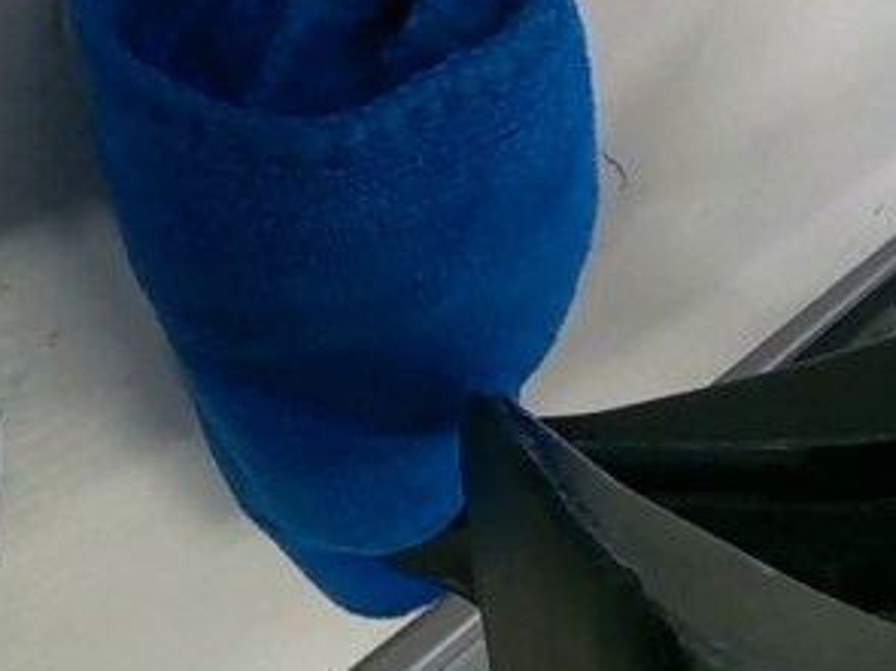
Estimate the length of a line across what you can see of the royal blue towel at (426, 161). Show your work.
True size ≈ 5.8 cm
Edges: (144, 284), (589, 91)
Apparent size = √((589 - 144)² + (284 - 91)²) = 485 px
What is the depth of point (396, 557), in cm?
20.0
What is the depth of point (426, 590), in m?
0.213
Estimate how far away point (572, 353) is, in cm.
32.0
